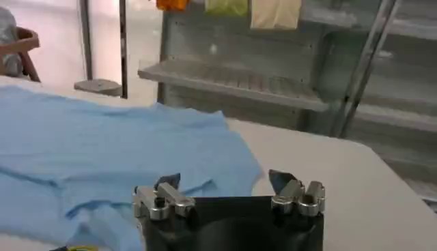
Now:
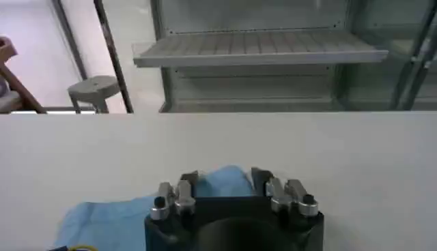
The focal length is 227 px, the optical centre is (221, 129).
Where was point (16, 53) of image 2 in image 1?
[39, 46]
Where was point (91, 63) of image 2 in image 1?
[99, 67]
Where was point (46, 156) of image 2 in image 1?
[77, 108]
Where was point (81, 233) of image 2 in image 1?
[97, 139]
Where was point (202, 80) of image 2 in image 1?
[190, 101]
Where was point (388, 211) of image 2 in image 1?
[249, 159]
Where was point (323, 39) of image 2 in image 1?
[288, 88]
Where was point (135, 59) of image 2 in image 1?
[139, 71]
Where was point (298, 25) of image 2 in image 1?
[274, 74]
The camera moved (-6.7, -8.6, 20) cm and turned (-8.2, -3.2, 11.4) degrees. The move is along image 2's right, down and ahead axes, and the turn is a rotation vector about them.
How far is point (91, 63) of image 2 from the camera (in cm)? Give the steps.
In image 1: (99, 67)
Lens distortion: small
Corrected for the turn = (99, 67) rotated by (8.2, 3.2, -11.4) degrees = (97, 58)
Disparity in x = 97 - 91 = 6 px, too small to triangulate
Depth ≈ 152.8 cm
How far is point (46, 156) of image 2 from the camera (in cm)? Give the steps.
In image 1: (77, 108)
Lens distortion: small
Corrected for the turn = (77, 108) rotated by (8.2, 3.2, -11.4) degrees = (88, 104)
Disparity in y = 104 - 156 = -52 px
Pixels from centre = 104 - 129 = -25 px
Depth = (focal length × move down - pixels from centre × move ahead) / disparity = (227 × (-8.6) - (-25) × 20) / (-52) = (-1952.2 - (-500)) / (-52) = -1452.2 / (-52) = 27.9 cm
